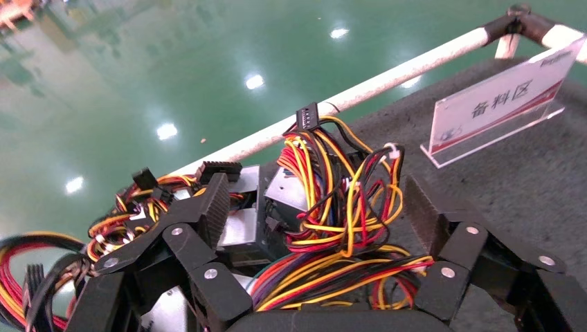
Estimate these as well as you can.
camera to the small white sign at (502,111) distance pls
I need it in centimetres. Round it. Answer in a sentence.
Relative to the camera, the small white sign at (502,111) sits at a depth of 41 centimetres.
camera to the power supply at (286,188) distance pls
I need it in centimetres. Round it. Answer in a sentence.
Relative to the camera, the power supply at (286,188) sits at a depth of 29 centimetres.
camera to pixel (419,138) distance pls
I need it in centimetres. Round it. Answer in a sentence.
Relative to the camera, pixel (419,138) sits at a depth of 45 centimetres.
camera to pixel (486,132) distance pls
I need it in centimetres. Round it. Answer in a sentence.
Relative to the camera, pixel (486,132) sits at a depth of 43 centimetres.
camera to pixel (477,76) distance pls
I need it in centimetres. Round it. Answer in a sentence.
Relative to the camera, pixel (477,76) sits at a depth of 50 centimetres.
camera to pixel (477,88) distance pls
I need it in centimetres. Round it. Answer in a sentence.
Relative to the camera, pixel (477,88) sits at a depth of 36 centimetres.
